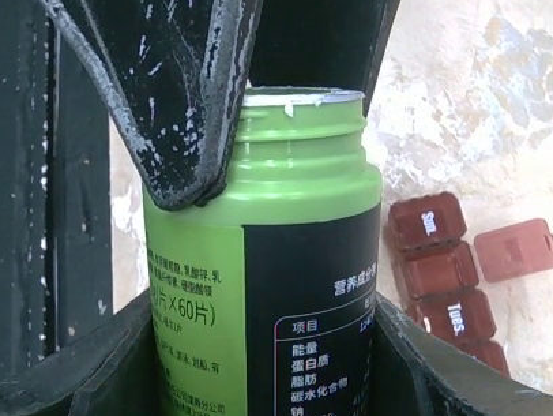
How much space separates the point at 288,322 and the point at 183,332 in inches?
0.81

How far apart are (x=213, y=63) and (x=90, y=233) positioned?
27.8 centimetres

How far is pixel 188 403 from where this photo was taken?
0.104 meters

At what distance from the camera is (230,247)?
91mm

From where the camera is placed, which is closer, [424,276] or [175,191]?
[175,191]

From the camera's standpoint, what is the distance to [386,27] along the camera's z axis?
127mm

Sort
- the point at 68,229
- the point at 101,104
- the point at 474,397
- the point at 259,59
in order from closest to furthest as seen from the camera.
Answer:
1. the point at 474,397
2. the point at 259,59
3. the point at 68,229
4. the point at 101,104

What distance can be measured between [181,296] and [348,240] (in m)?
0.032

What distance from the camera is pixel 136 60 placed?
0.287ft

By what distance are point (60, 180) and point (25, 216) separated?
3.1 centimetres

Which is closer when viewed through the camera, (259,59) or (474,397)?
(474,397)

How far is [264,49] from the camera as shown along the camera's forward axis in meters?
0.134

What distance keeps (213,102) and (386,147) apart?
0.271 meters

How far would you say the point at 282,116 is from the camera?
0.089m

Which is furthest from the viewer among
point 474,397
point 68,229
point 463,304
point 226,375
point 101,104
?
point 101,104

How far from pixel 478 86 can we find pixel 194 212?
1.012ft

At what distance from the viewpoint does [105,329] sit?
0.107 meters

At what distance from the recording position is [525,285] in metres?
0.313

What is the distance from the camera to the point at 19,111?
35.8 centimetres

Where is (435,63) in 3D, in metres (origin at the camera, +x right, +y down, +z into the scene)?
(0.105, -0.095, 0.359)

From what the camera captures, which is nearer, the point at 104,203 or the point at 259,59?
the point at 259,59

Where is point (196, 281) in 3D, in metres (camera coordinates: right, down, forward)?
(-0.014, 0.013, 0.095)

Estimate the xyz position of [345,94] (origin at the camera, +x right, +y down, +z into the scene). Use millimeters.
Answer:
(12, -20, 97)
